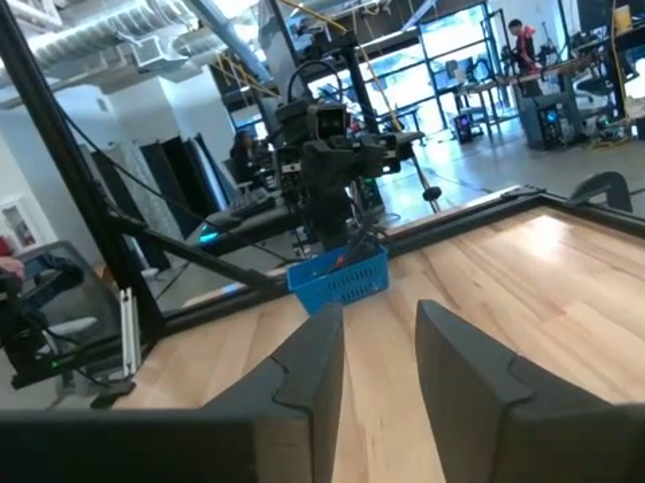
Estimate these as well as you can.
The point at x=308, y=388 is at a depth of 63 mm.
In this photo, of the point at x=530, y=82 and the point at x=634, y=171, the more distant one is the point at x=530, y=82.
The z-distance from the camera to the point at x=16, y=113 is 5183 mm.
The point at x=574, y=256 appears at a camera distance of 533 mm.
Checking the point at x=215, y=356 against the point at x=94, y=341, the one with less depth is the point at x=215, y=356.
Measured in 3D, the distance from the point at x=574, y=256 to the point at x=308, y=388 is 569 mm.
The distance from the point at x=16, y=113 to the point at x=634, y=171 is 6320 mm.
